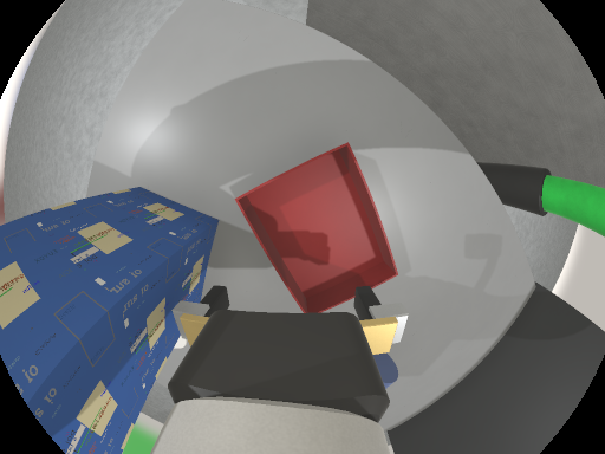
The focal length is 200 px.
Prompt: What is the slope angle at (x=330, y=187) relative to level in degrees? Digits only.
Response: 0

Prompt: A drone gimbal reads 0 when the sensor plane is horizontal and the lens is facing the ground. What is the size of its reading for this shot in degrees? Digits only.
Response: 16

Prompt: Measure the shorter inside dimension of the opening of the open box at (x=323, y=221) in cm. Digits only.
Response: 9.0

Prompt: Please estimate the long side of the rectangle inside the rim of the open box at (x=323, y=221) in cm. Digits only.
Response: 11.9

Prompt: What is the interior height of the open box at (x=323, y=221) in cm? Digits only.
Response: 2.9

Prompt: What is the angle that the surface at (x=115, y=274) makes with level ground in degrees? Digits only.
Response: 90

